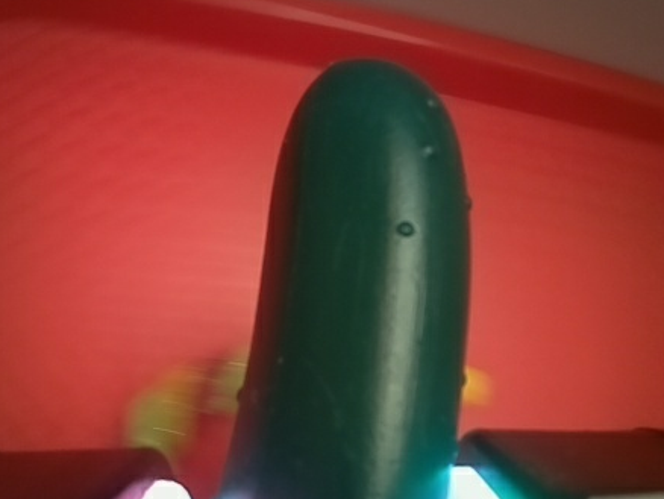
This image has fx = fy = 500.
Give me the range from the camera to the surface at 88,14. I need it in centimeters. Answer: 17 cm
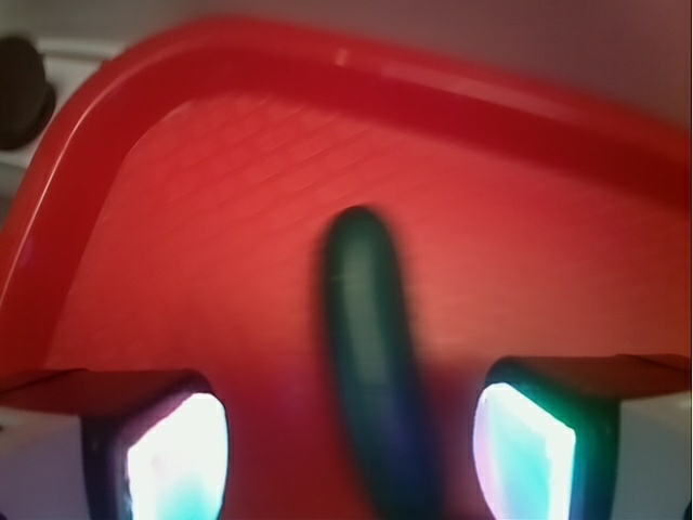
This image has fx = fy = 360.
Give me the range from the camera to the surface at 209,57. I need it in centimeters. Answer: 11 cm
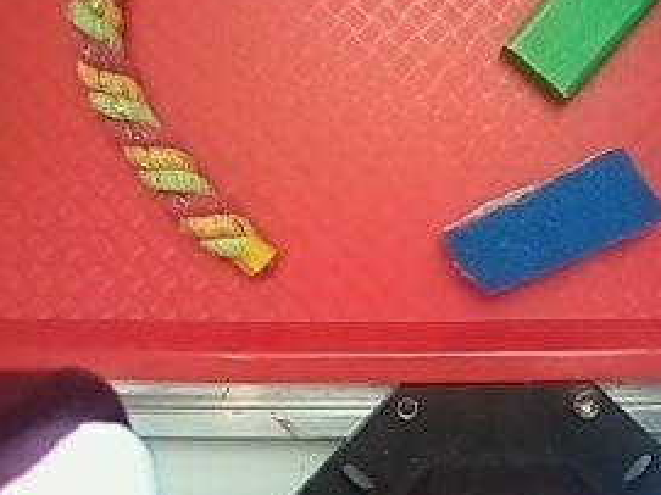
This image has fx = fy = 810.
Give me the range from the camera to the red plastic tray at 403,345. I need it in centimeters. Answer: 28 cm
